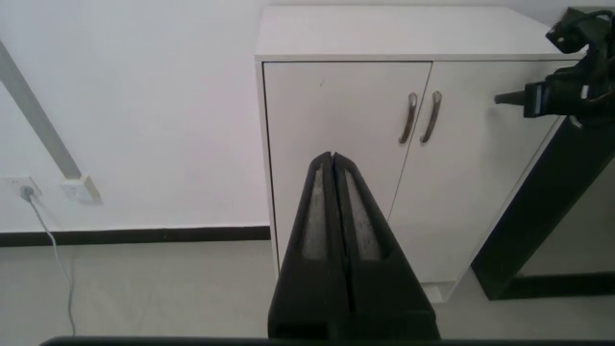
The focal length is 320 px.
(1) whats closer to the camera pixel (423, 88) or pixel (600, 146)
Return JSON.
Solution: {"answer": "pixel (423, 88)"}
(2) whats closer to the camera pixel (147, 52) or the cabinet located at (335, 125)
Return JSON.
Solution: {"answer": "cabinet located at (335, 125)"}
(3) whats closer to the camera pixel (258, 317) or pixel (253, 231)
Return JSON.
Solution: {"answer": "pixel (258, 317)"}
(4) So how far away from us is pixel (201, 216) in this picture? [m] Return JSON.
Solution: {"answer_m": 1.100}
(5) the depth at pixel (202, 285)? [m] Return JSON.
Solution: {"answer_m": 1.059}
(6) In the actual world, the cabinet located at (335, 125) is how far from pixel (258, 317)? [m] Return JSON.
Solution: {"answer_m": 0.727}
